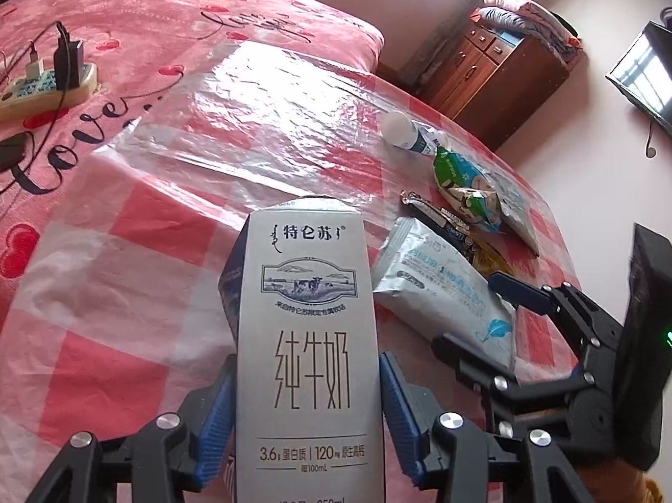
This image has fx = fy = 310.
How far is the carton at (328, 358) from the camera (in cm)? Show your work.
Real span ~ 5.1 cm
Edge pixels: (236, 362), (378, 357)
Span in pixels = sqrt((378 - 236)**2 + (362 - 357)**2) = 142 px
Distance from the camera = focal length * real span / span in pixels = 310 * 5.1 / 142 = 11.1 cm
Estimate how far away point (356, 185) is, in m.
0.241
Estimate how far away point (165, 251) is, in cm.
15.3
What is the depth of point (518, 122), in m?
1.194
